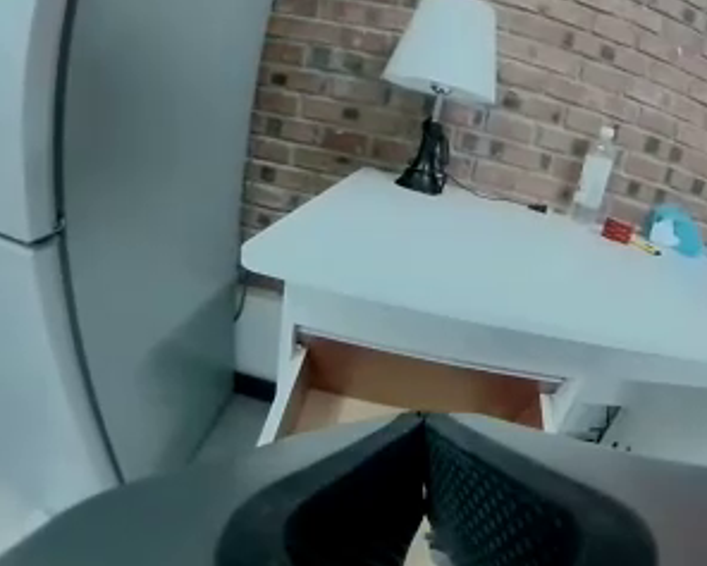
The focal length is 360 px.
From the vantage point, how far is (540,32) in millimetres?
604

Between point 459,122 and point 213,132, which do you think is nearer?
point 213,132

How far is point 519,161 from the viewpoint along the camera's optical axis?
0.737 metres

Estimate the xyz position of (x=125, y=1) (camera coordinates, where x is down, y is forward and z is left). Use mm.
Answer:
(-317, 324, 285)

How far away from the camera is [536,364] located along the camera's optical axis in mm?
338

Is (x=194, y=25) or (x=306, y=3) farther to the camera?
(x=306, y=3)

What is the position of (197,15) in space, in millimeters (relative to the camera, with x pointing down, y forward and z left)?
(-397, 454, 256)

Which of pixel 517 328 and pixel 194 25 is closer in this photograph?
pixel 517 328

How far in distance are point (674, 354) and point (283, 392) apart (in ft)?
1.238

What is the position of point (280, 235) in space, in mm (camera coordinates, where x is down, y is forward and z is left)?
(-43, 334, 68)

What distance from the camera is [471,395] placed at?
1.328 feet

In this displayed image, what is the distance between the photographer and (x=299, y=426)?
1.450ft

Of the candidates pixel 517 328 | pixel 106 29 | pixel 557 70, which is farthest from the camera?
pixel 557 70

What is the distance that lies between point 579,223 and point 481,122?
32.0 cm

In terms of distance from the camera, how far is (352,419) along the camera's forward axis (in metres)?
0.453

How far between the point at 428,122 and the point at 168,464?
0.916m

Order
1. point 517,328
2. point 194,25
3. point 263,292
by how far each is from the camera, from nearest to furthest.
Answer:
point 517,328 → point 194,25 → point 263,292

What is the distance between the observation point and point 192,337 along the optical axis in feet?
2.557

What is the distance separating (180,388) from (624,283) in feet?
2.791

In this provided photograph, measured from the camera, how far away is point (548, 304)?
30.0cm

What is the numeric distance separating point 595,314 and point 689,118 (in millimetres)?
782

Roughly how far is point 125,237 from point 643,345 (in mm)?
639

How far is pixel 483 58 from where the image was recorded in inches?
20.27
